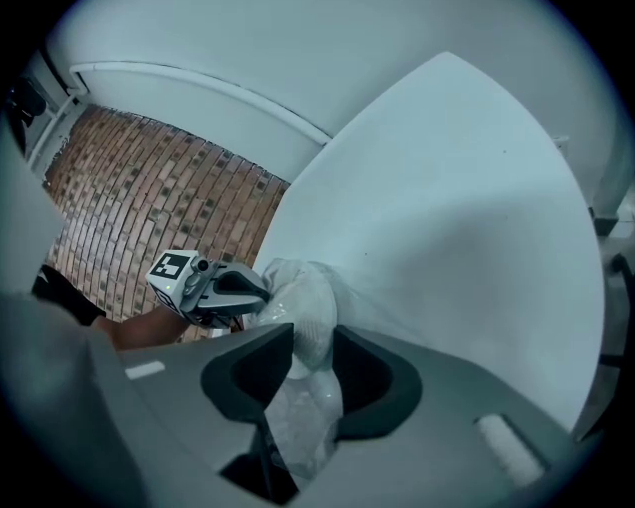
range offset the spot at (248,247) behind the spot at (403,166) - 62.4 cm.
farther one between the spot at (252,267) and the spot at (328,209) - The spot at (252,267).
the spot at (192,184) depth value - 58.7 cm.
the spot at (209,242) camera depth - 64.4 cm.
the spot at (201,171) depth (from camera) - 60.3 cm.
